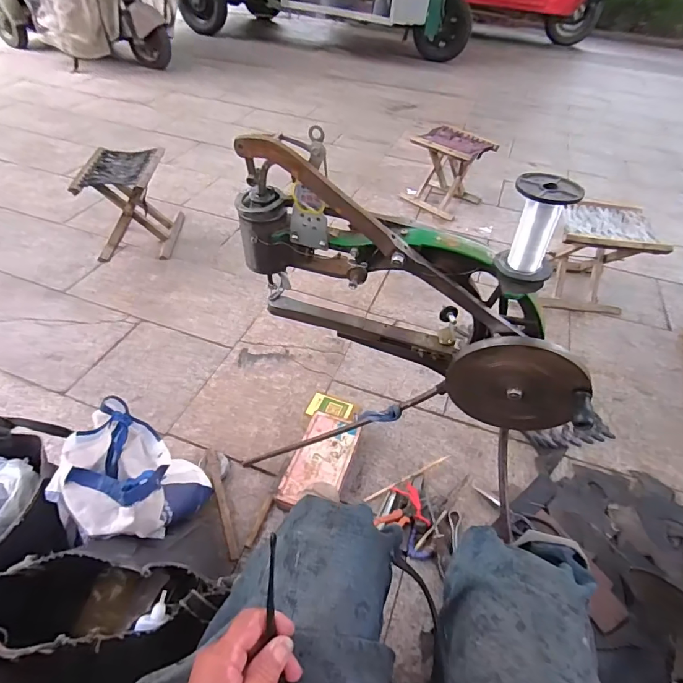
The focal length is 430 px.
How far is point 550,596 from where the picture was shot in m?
0.38

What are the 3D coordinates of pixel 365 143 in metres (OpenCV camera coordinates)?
(0.111, -0.921, 2.005)

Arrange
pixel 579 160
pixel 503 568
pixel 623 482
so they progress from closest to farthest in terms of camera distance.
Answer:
pixel 503 568 → pixel 623 482 → pixel 579 160

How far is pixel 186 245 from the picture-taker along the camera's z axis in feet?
4.71

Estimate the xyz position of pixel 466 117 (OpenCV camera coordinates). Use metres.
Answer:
(0.647, -1.159, 2.224)

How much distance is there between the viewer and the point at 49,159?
5.658 ft

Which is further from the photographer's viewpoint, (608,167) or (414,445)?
(608,167)

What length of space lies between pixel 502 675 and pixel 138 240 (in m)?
1.48

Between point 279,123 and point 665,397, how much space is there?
197.9 centimetres

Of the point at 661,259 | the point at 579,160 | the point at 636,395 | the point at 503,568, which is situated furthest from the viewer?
the point at 579,160

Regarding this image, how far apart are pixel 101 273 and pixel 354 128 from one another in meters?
1.40

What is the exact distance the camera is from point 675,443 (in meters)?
0.90

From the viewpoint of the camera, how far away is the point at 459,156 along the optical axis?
4.735ft

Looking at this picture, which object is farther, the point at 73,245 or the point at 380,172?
the point at 380,172

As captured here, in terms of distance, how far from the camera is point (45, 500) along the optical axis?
612 mm

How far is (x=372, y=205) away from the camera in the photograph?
1.67 m

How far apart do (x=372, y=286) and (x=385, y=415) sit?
674 mm

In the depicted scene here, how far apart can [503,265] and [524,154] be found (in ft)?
6.05

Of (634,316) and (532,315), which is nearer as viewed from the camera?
(532,315)

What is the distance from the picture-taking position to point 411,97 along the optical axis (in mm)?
2388

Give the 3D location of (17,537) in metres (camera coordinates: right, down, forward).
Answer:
(-0.444, 0.270, 0.591)

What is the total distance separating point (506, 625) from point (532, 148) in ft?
6.91

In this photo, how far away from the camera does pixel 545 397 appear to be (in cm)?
52.0
